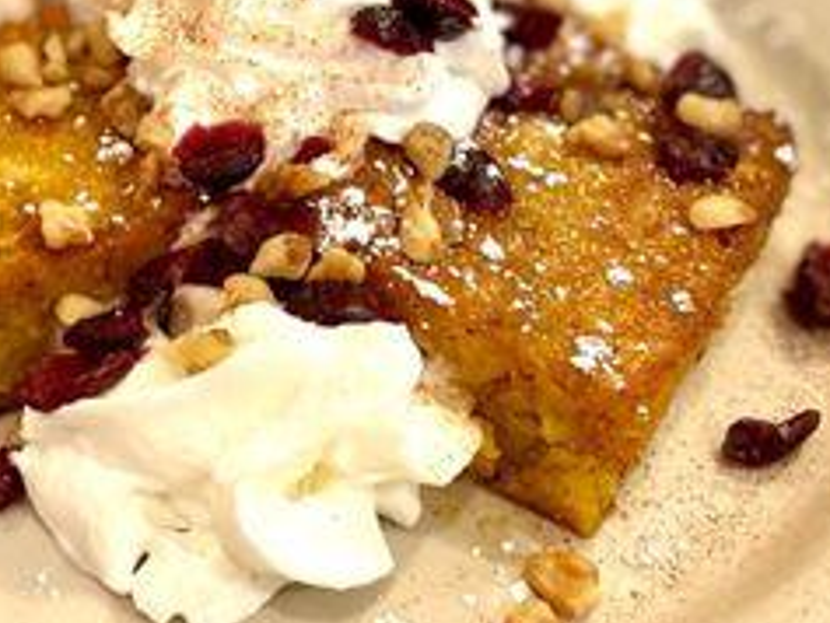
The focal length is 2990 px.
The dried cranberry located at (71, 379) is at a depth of 38 centimeters.
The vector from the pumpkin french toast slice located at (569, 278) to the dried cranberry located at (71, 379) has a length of 7 centimeters.
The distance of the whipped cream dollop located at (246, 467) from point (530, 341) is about 4 centimeters.
